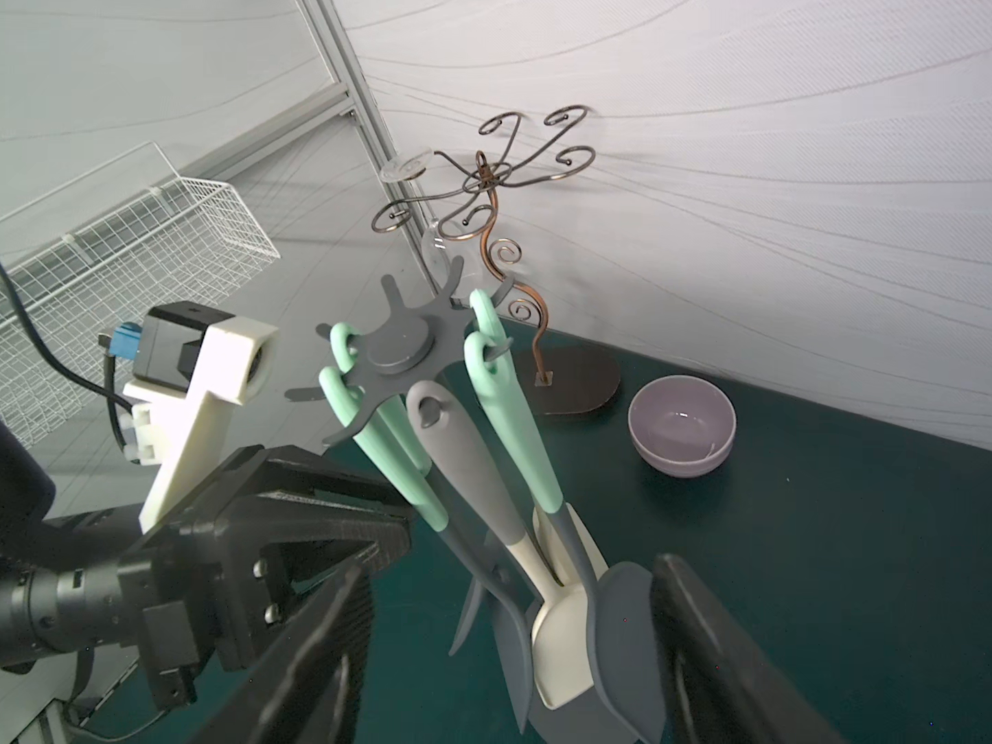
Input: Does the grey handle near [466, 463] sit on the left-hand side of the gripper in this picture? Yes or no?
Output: yes
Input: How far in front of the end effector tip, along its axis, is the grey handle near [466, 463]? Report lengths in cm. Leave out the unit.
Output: 9
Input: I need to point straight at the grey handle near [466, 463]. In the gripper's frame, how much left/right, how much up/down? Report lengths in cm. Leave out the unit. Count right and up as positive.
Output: [-2, -5]
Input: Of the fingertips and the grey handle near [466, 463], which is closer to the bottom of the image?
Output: the fingertips
